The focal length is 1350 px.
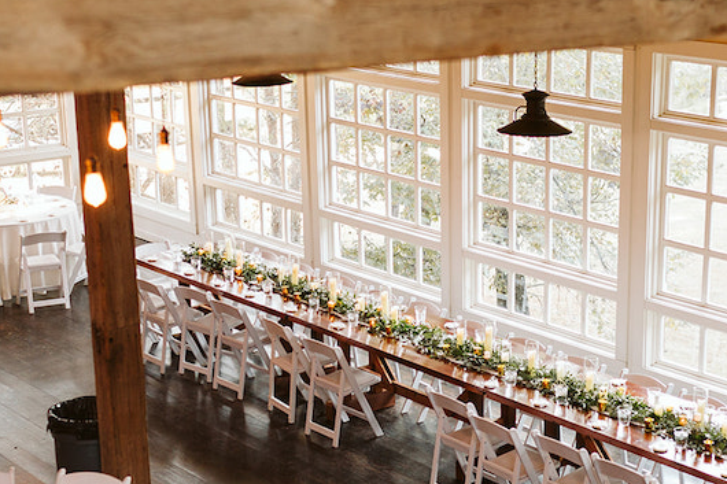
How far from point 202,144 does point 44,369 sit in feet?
11.9

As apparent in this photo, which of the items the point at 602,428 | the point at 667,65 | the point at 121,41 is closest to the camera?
the point at 121,41

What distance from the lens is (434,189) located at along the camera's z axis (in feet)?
37.2

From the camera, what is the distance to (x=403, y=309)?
9.83 m

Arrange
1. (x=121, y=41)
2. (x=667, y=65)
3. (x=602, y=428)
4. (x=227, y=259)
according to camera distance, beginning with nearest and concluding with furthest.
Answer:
(x=121, y=41) < (x=602, y=428) < (x=667, y=65) < (x=227, y=259)

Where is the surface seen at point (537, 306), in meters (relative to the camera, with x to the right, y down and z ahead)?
(1.37, 0.51, 10.57)

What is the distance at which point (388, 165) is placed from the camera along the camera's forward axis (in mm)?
11708

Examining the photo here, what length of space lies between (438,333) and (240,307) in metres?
1.96

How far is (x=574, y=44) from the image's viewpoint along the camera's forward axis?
9.69 ft

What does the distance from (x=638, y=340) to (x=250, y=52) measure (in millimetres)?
7542

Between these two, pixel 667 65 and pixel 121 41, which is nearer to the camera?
pixel 121 41

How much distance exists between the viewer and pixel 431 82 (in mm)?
10894

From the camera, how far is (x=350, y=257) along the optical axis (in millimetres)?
12537

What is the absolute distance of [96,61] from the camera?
2.31m

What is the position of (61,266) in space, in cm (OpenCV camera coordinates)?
(-290, 25, 1319)

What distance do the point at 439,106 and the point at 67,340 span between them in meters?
3.88

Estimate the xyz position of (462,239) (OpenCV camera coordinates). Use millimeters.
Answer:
(807, -20, 10947)

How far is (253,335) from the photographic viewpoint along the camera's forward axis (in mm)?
10471

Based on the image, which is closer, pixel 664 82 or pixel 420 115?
pixel 664 82

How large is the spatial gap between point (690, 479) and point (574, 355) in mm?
1647

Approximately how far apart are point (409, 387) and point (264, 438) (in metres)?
1.10

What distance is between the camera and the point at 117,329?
7.56 m

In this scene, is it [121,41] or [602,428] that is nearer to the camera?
[121,41]
